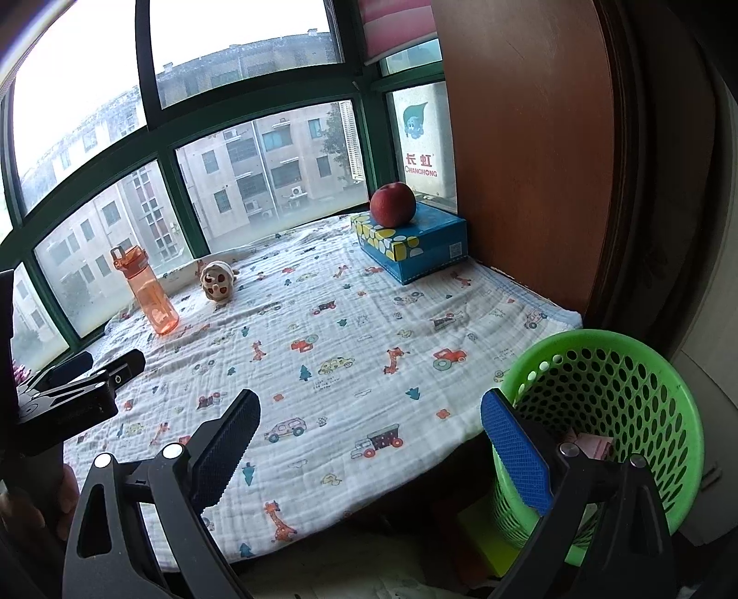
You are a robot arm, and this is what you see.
Operator: Does the pinkish scrap @ (595, 445) lie beyond 13 centimetres of the camera?
Robot: yes
Operator: Does the surface at (284, 519) lie beyond 10 centimetres of the camera?
Robot: yes
Operator: Does the surface at (258, 476) lie beyond 60 centimetres of the camera?
Robot: no
Operator: Does the surface at (244, 286) lie beyond 100 centimetres of the camera?
Robot: no
Operator: Does the surface at (269, 166) lie beyond 110 centimetres of the camera?
Robot: no
Operator: Does the surface at (405, 132) lie beyond 220 centimetres of the camera?
Robot: no
Operator: Is the surface at (555, 212) less than 50 centimetres out from the lens?
Robot: yes
